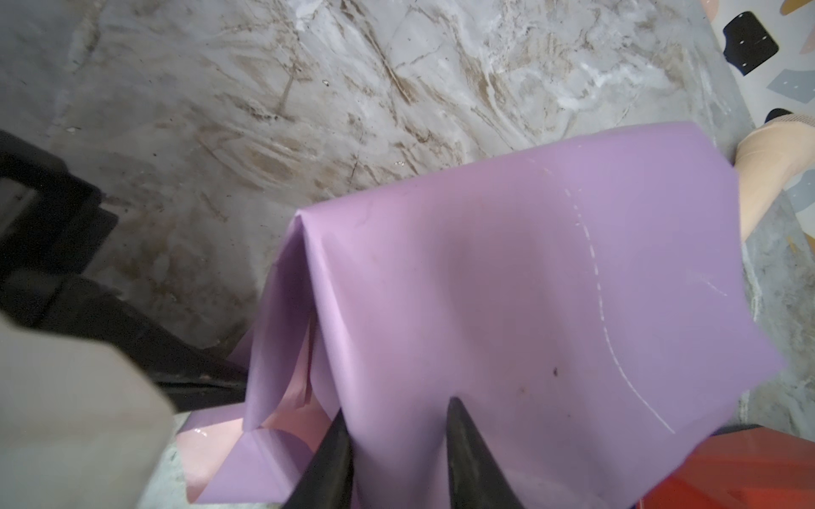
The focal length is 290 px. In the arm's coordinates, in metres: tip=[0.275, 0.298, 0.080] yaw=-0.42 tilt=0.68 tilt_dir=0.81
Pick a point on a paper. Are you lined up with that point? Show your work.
Paper: pixel (529, 286)
Spot straight below the gripper: (398, 415)
Error right in the image ≈ 0.047 m
Error up in the image ≈ 0.040 m
Image right, in the arm's axes = (cos(yaw), sin(yaw)) = (cos(-0.42), sin(-0.42)) = (0.913, -0.408)
Image up, in the arm's axes = (-sin(yaw), cos(yaw)) = (0.408, 0.913)
Move = error right × image right + error up × image up = 0.047 × (0.913, -0.408) + 0.040 × (0.408, 0.913) = (0.059, 0.017) m
Goal = tip + move = (0.275, 0.298) + (0.059, 0.017) = (0.334, 0.315) m
Distance to move = √(0.059² + 0.017²) = 0.061 m
Lined up (within 0.02 m)? 0.061 ≥ 0.02, so no
